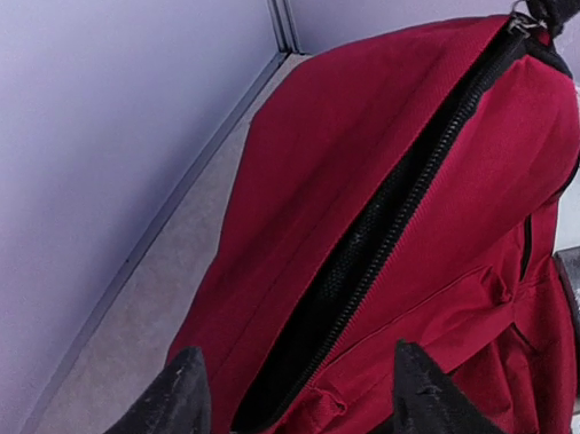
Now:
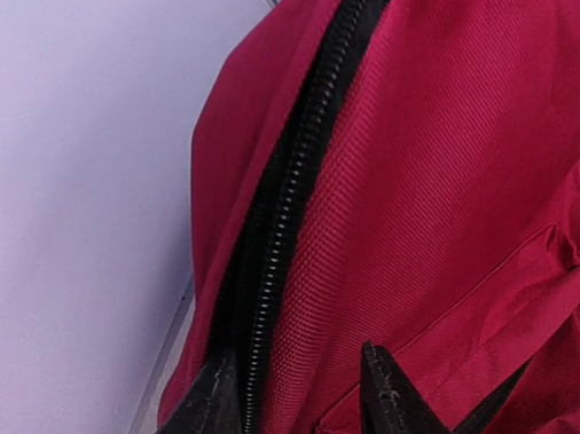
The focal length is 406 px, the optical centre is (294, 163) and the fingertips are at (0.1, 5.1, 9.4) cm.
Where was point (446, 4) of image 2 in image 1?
[502, 96]
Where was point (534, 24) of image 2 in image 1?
[542, 119]
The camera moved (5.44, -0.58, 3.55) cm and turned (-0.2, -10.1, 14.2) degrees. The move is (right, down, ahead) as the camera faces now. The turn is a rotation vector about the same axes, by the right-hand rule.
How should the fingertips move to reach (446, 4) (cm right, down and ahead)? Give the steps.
In image 1: (502, 96)
Lens distortion: too large to triangulate
Depth by eye ~ 9.3 cm
Right of the camera ~ 3.9 cm
Down from the camera ~ -4.1 cm
Offset = (right, down, depth) - fingertips = (3.9, -4.1, 9.3) - (0.1, 5.1, 9.4) = (3.8, -9.2, -0.1) cm
Between the fingers? no
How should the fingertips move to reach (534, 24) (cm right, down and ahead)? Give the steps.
In image 1: (542, 119)
Lens distortion: too large to triangulate
Depth by eye ~ 11.1 cm
Right of the camera ~ 7.8 cm
Down from the camera ~ -4.5 cm
Offset = (right, down, depth) - fingertips = (7.8, -4.5, 11.1) - (0.1, 5.1, 9.4) = (7.7, -9.6, 1.7) cm
Between the fingers? no
